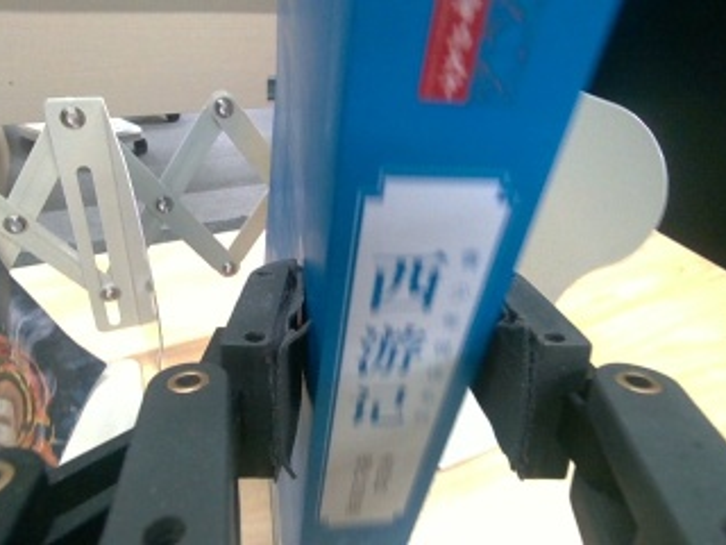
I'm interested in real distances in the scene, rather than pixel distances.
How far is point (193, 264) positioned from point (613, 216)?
0.919ft

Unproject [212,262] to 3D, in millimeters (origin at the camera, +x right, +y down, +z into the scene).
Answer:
(-91, -6, 289)

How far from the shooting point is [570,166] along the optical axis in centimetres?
25.1

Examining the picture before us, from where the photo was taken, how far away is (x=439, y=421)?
0.089 metres

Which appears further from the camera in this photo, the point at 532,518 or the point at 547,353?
the point at 532,518

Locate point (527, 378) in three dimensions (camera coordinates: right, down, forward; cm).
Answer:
(2.5, 1.6, 7.6)

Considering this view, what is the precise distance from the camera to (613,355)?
0.350 metres

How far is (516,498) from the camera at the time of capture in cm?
25.4

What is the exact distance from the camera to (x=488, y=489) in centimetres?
25.5

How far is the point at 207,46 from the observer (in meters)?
1.262

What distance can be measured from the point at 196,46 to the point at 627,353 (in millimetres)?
1265

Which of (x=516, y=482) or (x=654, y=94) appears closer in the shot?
(x=516, y=482)

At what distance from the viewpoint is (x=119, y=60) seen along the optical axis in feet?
3.887

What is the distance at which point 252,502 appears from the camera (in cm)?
23.1

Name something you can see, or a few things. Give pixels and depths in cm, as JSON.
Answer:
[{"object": "rounded end plate", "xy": [606, 191], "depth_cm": 23.6}]

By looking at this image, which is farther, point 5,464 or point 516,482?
point 516,482

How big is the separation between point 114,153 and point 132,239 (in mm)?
45

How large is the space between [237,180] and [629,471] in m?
1.775
